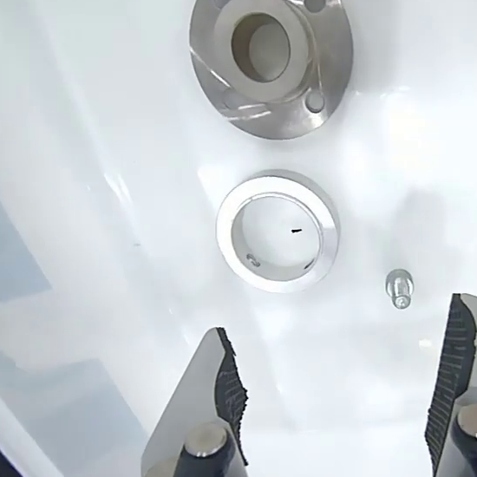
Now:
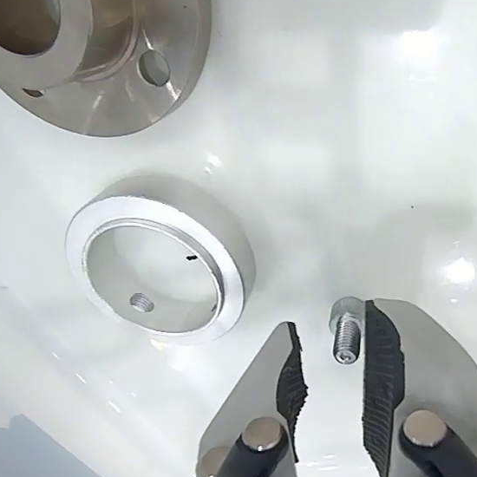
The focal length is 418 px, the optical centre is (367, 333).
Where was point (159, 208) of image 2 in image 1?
[296, 187]
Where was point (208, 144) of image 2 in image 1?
[329, 151]
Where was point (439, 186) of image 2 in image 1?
[470, 191]
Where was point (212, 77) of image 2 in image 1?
[343, 111]
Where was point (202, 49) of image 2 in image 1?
[343, 93]
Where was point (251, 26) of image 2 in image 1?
[373, 84]
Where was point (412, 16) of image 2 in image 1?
[466, 89]
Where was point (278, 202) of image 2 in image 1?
[366, 194]
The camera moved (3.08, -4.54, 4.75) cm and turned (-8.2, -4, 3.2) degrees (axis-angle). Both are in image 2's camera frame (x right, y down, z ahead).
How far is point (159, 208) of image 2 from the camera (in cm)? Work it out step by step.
Match in image 1: (296, 187)
Lens distortion: small
Corrected for the turn = (296, 187) rotated by (8.2, 4, -3.2) degrees = (312, 122)
Parallax in x = 312 - 159 = 153 px
Pixels from centre = 312 - 367 = -55 px
Depth = (focal length * move right - pixels from centre * move ahead) / parallax = (418 * 3.08 - (-55) * 4.75) / 153 = (1287.44 - (-261.25)) / 153 = 1548.69 / 153 = 10.1 cm
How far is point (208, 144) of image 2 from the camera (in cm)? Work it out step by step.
Match in image 1: (329, 151)
Lens distortion: small
Corrected for the turn = (329, 151) rotated by (8.2, 4, -3.2) degrees = (344, 78)
Parallax in x = 344 - 208 = 136 px
Pixels from centre = 344 - 367 = -23 px
Depth = (focal length * move right - pixels from centre * move ahead) / parallax = (418 * 3.08 - (-23) * 4.75) / 136 = (1287.44 - (-109.25)) / 136 = 1396.69 / 136 = 10.3 cm
